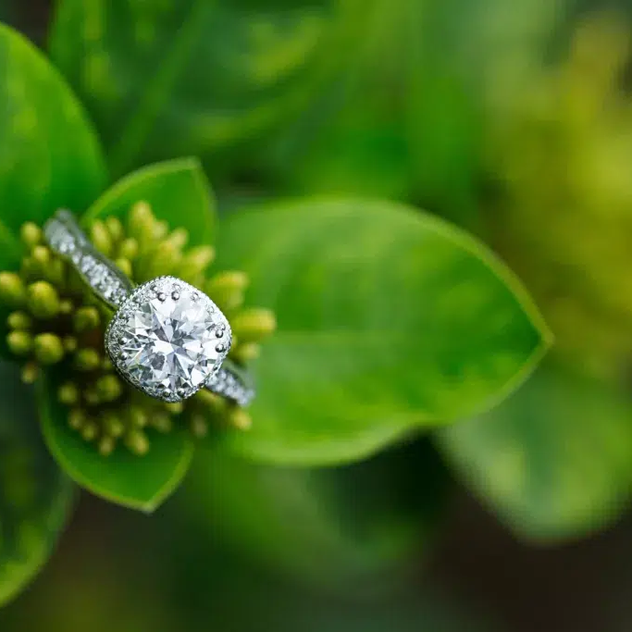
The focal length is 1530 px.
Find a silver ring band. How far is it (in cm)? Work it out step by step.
Location: (120, 303)
Edge pixels: (46, 223), (245, 404)
Size in the image = √((245 - 46)² + (404 - 223)²) = 269 px
True size ≈ 1.9 cm
Distance = focal length × true size / size in the image = 1530 × 1.9 / 269 = 10.8 cm
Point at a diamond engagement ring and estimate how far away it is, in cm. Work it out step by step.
Location: (154, 324)
Edge pixels: (46, 224), (243, 405)
Size in the image = √((243 - 46)² + (405 - 224)²) = 268 px
True size ≈ 1.9 cm
Distance = focal length × true size / size in the image = 1530 × 1.9 / 268 = 10.8 cm
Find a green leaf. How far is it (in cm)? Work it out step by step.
Location: (374, 328)
Edge pixels: (248, 303), (547, 330)
Size in the image = √((547 - 248)² + (330 - 303)²) = 300 px
True size ≈ 2.4 cm
Distance = focal length × true size / size in the image = 1530 × 2.4 / 300 = 12.2 cm
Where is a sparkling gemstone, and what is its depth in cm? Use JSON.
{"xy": [170, 341], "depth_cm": 10.5}
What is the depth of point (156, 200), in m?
0.119
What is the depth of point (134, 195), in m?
0.117
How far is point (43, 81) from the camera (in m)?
0.115
